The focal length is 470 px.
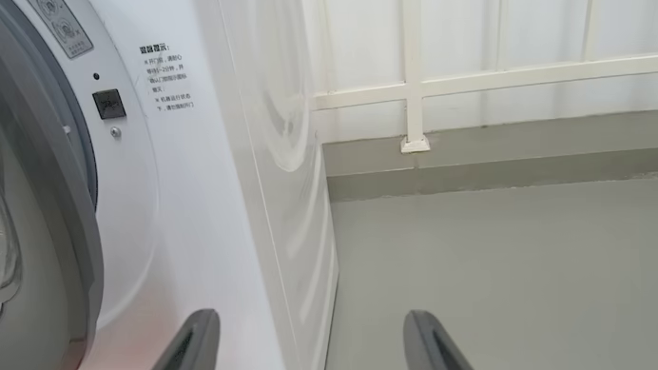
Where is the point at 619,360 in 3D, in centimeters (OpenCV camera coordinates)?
(38.0, 22.9, 60.6)

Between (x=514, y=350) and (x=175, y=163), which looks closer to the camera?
(x=175, y=163)

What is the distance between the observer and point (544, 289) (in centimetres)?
76.3

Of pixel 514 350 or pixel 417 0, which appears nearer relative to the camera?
pixel 514 350

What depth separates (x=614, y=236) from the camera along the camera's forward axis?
87.2 cm

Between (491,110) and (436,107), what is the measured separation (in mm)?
137

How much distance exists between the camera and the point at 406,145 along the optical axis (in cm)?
117.1

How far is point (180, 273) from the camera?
15.98 inches

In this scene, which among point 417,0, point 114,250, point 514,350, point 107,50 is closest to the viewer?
point 107,50

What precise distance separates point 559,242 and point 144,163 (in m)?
0.778

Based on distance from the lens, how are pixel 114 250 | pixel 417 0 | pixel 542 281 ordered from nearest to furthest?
pixel 114 250 < pixel 542 281 < pixel 417 0

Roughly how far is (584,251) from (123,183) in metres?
0.783

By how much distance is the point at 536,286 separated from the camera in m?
0.771

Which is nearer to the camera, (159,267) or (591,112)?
(159,267)

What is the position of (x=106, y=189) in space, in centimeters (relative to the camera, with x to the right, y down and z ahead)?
(-19.4, 0.4, 39.6)

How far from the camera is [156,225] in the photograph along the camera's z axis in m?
0.394

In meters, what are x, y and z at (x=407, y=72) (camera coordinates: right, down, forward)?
(0.177, -0.252, 1.125)

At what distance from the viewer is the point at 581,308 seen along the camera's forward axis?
0.707m

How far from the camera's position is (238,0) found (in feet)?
1.310

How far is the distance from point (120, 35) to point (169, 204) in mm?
130

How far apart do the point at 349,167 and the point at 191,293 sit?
2.502 feet

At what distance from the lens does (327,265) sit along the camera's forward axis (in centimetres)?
72.6

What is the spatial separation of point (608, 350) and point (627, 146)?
0.610m
